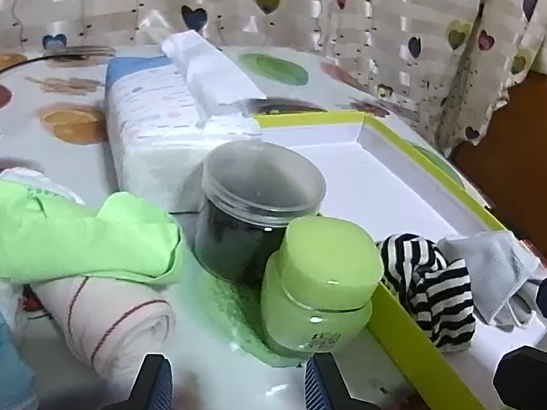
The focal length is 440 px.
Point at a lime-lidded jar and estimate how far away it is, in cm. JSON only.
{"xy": [319, 287], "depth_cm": 19.3}
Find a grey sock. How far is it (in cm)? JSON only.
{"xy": [495, 267], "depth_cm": 25.4}
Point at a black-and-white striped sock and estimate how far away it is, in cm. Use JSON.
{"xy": [432, 280], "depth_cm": 23.7}
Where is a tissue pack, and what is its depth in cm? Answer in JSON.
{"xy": [165, 123], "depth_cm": 25.4}
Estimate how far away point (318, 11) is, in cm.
68.2
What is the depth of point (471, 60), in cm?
87.3
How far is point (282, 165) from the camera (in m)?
0.254
